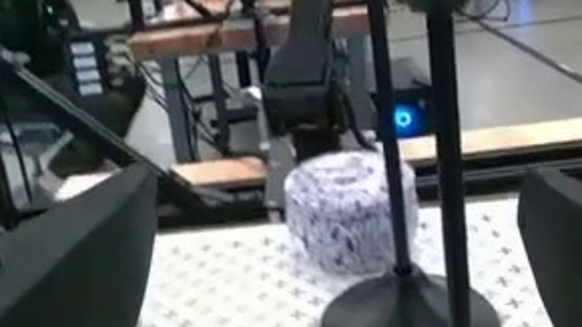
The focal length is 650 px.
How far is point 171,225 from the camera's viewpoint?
28.32 inches

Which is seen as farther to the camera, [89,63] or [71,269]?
[89,63]

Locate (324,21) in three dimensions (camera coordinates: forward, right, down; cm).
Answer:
(68.2, 3.5, -15.2)

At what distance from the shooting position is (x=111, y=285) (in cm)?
8.8

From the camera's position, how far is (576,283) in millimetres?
92

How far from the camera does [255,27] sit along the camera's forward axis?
1857 millimetres

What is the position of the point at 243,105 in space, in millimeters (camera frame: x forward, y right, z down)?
(3270, -237, -298)

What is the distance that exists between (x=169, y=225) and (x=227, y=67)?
2699 mm

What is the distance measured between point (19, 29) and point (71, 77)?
9.49 inches

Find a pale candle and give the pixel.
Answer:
[346,209]

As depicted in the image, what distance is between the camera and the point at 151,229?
106 millimetres

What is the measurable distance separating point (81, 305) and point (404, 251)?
178mm

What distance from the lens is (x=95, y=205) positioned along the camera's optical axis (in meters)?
0.088

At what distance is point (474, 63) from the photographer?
4.084 m

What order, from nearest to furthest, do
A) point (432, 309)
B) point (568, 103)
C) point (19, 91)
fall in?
point (432, 309)
point (19, 91)
point (568, 103)

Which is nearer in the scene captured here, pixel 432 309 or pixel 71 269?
pixel 71 269

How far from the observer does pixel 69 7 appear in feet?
6.825
